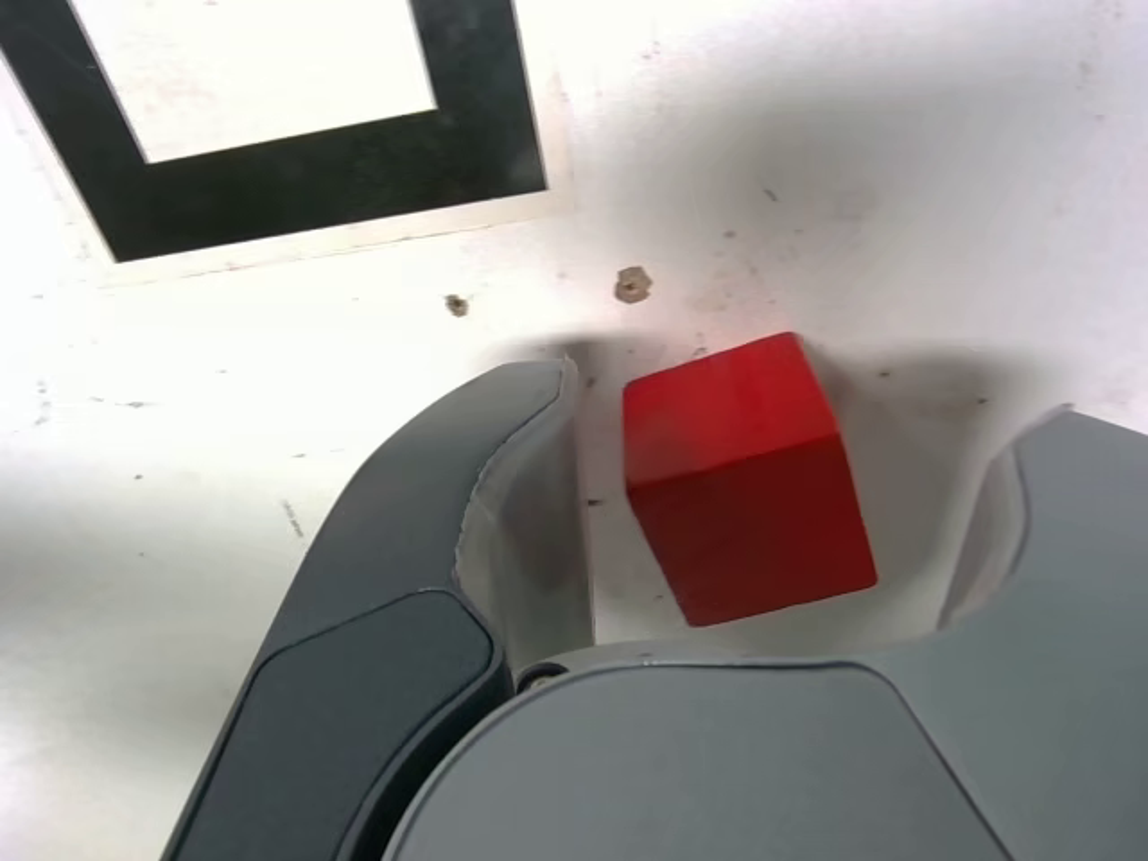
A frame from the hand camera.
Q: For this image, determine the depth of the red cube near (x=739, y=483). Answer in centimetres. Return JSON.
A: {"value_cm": 12.2}
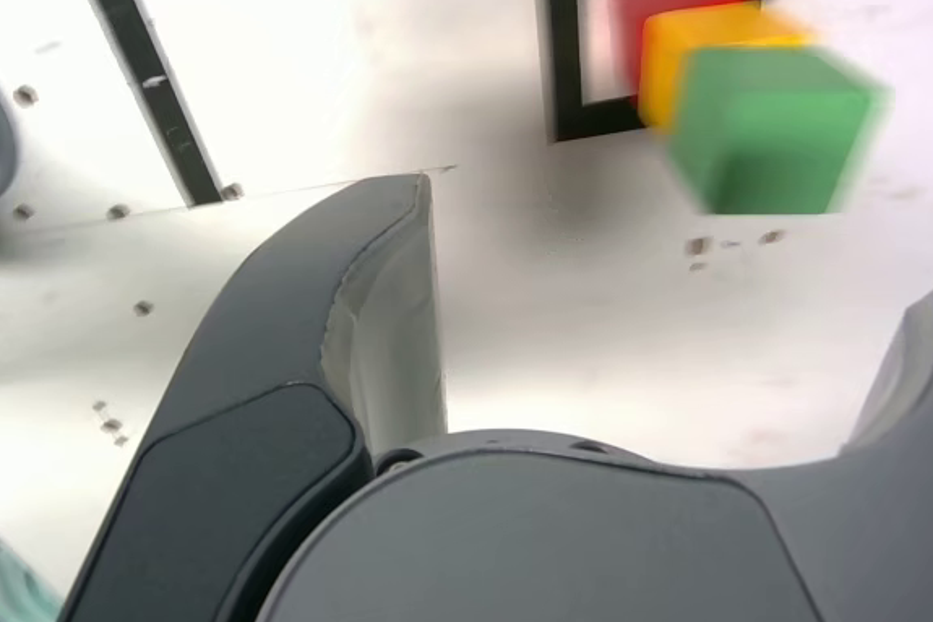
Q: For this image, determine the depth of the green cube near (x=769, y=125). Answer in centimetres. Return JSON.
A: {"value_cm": 17.3}
